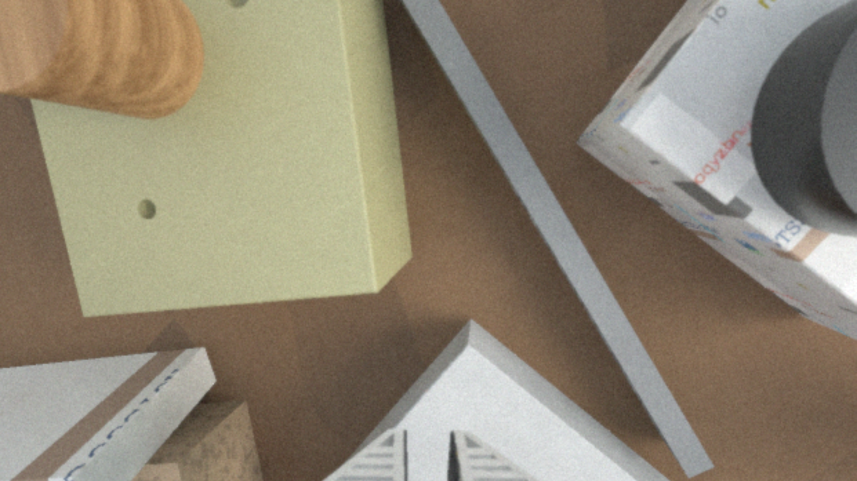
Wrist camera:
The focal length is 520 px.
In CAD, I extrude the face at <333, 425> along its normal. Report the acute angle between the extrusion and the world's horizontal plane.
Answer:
90 deg.
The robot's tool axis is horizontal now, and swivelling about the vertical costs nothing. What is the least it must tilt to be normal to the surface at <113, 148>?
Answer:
90 deg.
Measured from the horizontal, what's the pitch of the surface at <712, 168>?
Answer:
0 deg.
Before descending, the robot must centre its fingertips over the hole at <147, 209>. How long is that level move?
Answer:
3.9in.
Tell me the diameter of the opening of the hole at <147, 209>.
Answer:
0.2in.
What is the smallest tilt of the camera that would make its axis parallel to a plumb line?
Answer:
9 deg.
